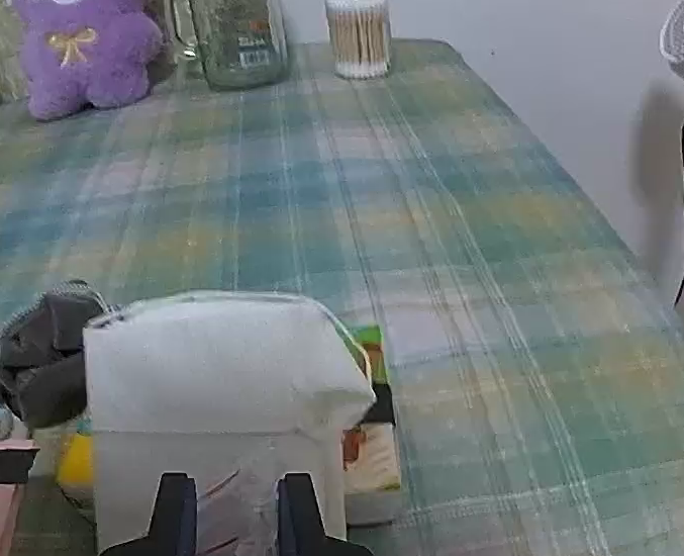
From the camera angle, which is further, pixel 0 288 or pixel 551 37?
pixel 551 37

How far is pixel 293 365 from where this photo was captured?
0.153m

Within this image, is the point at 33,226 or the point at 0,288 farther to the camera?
the point at 33,226

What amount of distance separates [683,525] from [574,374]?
0.256 ft

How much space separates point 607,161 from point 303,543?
0.779 m

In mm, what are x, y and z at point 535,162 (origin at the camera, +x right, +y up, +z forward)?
(129, 77, 392)

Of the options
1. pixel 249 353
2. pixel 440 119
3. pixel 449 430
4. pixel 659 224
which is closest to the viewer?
pixel 249 353

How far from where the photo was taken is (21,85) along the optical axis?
0.616 meters

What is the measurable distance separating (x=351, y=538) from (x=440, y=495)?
34 mm

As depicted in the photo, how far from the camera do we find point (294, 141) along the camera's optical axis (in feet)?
1.422

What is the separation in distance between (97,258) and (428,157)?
21.7cm

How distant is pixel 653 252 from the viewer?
84.9 centimetres

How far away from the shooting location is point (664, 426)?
0.703 ft

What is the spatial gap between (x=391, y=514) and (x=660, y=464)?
0.104 metres

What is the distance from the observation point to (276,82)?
54.4cm

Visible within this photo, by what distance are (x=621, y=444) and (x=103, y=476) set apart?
179 millimetres

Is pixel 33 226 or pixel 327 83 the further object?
pixel 327 83

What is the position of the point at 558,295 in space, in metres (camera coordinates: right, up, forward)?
(0.102, -0.007, 0.280)

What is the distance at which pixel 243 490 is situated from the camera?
144 millimetres

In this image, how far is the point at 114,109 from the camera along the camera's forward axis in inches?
21.17

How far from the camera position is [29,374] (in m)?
0.209

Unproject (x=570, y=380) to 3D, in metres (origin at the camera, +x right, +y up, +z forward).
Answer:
(0.093, -0.039, 0.236)

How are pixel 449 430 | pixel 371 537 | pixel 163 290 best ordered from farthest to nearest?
1. pixel 163 290
2. pixel 449 430
3. pixel 371 537
